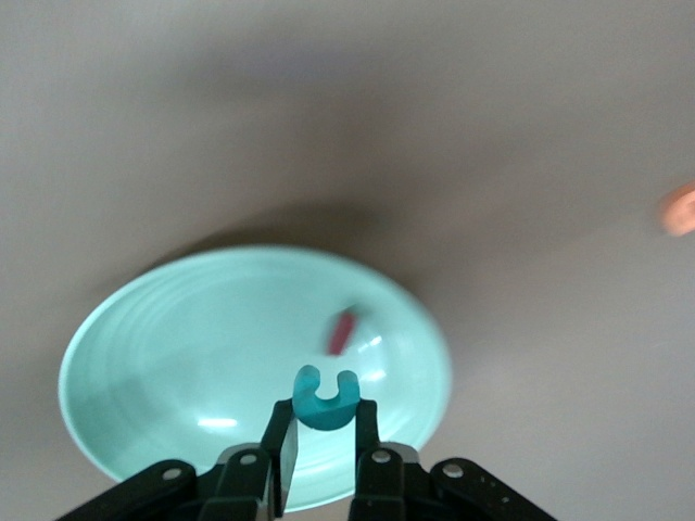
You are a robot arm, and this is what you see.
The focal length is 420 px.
Where along the depth axis is the spot at (191, 175), counting from the camera (millimetres)?
179
Where along the depth axis is the spot at (219, 407), counting from the camera (millimetres)?
242
Where along the depth axis is the spot at (542, 79), counting from the camera (millimetres)?
181
Where along the depth axis is the spot at (130, 272), counting from the camera (millimetres)?
197
Where along the depth axis is the spot at (190, 105), counting from the camera (millimetres)?
165
Where along the depth axis is the spot at (407, 205), counting from the camera (millimetres)?
201
